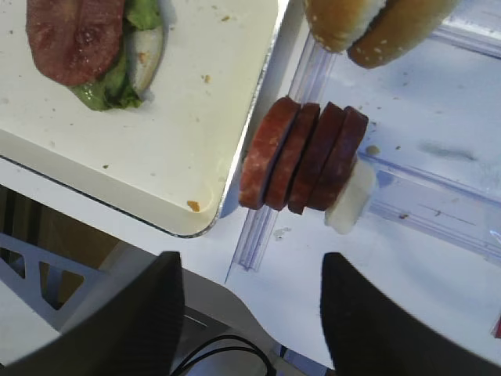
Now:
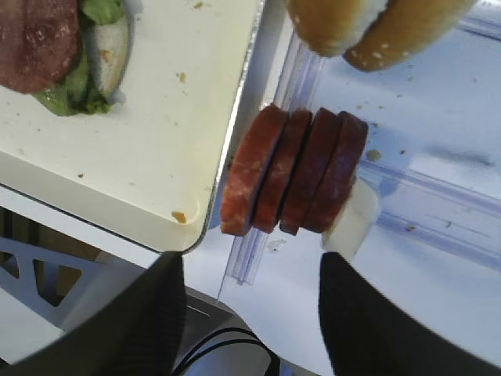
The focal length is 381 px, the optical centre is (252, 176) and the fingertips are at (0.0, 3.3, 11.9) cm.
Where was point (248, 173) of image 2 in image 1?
[266, 147]
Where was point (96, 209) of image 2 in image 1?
[119, 198]
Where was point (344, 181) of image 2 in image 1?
[347, 161]
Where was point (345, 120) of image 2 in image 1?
[349, 111]
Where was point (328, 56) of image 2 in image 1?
[337, 51]
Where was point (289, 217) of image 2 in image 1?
[298, 192]
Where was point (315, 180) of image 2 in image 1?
[322, 158]
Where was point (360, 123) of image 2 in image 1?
[361, 115]
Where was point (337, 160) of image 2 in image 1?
[341, 142]
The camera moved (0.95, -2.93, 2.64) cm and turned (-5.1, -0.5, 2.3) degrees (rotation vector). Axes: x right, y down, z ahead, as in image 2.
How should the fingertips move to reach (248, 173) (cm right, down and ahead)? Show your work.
Match in image 1: (266, 147)
Lens distortion: small
With the camera's turn undone = (266, 147) rotated by (5.1, 0.5, -2.3) degrees = (268, 112)
Shift in y = 112 - 173 = -61 px
Pixels from centre = 112 - 176 = -64 px
Depth = (focal length * move down - pixels from centre * move ahead) / shift = (381 * (-2.93) - (-64) * 2.64) / (-61) = (-1116.33 - (-168.96)) / (-61) = -947.37 / (-61) = 15.5 cm
Right of the camera = (x - centre x) * depth / focal length = (248 - 252) * 15.5 / 381 = -0.2 cm
Down from the camera = (y - centre y) * depth / focal length = (173 - 176) * 15.5 / 381 = -0.1 cm
Offset = (right, down, depth) - fingertips = (-0.2, -0.1, 15.5) - (0.0, 3.3, 11.9) = (-0.2, -3.4, 3.6) cm
Would closing now pinch that exact spot? no
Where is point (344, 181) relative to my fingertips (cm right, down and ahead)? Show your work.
Match in image 1: (347, 161)
Lens distortion: small
With the camera's turn undone = (347, 161) rotated by (5.1, 0.5, -2.3) degrees = (350, 123)
Shift in y = 123 - 181 = -58 px
Pixels from centre = 123 - 176 = -53 px
Depth = (focal length * move down - pixels from centre * move ahead) / shift = (381 * (-2.93) - (-53) * 2.64) / (-58) = (-1116.33 - (-139.92)) / (-58) = -976.41 / (-58) = 16.8 cm
Right of the camera = (x - centre x) * depth / focal length = (344 - 252) * 16.8 / 381 = 4.1 cm
Down from the camera = (y - centre y) * depth / focal length = (181 - 176) * 16.8 / 381 = 0.2 cm
Offset = (right, down, depth) - fingertips = (4.1, 0.2, 16.8) - (0.0, 3.3, 11.9) = (4.1, -3.1, 4.9) cm
Would closing now pinch that exact spot? no
